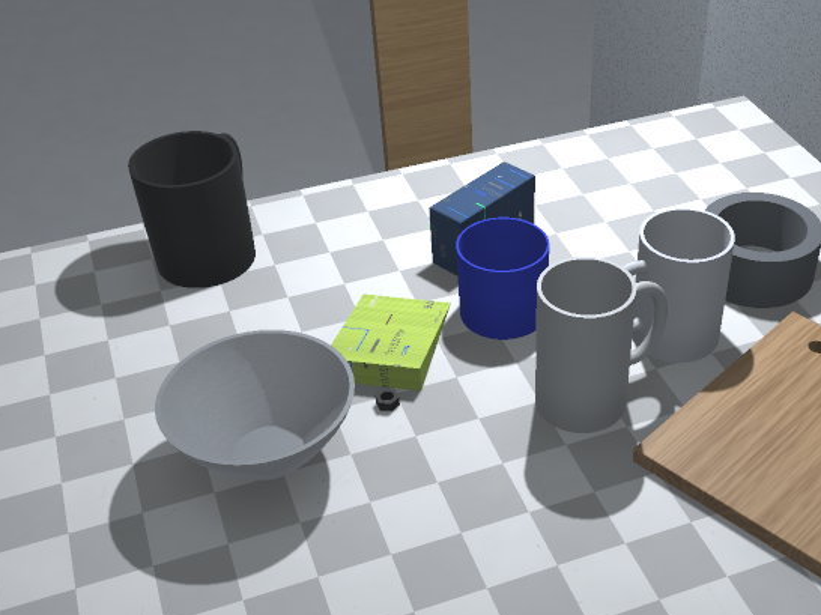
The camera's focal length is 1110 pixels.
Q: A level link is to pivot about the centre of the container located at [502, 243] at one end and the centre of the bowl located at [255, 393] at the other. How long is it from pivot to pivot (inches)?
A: 9.3
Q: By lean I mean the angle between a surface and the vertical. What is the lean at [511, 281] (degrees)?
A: 0
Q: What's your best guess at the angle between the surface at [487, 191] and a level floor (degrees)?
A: 0
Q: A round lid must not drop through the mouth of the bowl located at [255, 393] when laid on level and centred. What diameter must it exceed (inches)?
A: 5.1
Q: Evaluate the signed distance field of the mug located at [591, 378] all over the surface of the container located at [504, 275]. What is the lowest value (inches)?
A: 2.1
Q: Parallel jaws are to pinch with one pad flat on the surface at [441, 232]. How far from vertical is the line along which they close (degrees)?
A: 90
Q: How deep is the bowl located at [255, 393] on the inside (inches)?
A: 2.3
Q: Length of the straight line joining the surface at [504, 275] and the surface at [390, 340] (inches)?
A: 4.1
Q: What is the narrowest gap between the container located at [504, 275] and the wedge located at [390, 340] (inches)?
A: 0.4
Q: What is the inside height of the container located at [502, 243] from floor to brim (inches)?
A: 2.6
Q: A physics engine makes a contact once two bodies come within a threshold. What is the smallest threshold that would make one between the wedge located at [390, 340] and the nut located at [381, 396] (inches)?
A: 0.4
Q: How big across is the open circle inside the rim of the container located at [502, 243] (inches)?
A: 2.8
